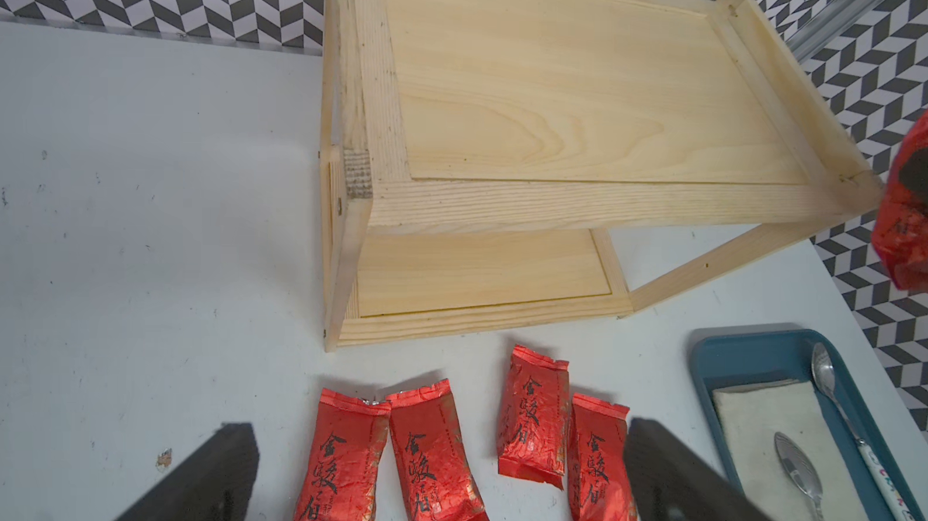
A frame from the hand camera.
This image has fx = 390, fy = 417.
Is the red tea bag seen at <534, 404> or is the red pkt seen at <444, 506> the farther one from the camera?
the red tea bag
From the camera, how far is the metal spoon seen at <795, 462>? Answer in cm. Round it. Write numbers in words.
thirty-eight centimetres
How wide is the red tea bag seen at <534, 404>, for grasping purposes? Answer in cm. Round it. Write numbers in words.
six centimetres
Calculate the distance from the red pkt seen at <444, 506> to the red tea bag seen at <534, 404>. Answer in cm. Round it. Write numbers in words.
ten centimetres
